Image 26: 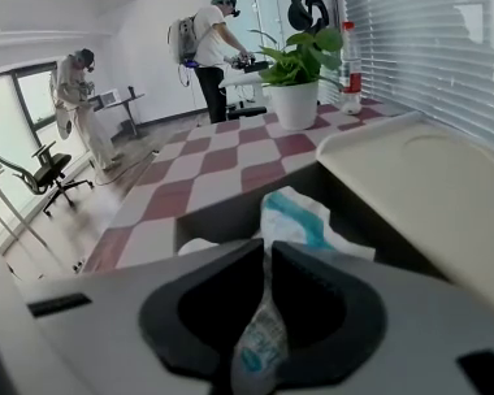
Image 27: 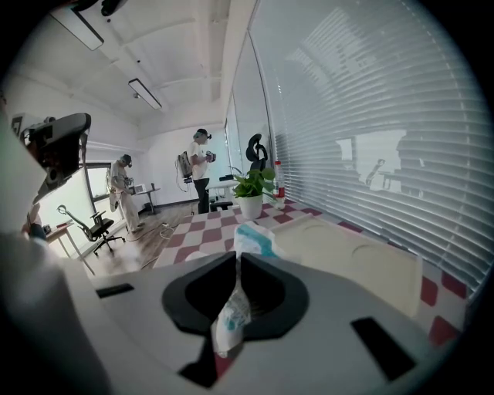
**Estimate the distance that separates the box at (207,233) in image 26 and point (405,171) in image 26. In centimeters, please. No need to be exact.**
Around 17 cm.

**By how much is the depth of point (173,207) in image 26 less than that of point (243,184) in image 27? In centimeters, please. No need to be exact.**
19 cm.

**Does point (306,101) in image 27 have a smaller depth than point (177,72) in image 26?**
Yes.

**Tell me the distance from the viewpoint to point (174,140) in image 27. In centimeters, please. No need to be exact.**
Around 326 cm.

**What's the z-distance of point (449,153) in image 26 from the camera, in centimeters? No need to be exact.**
Around 11 cm.

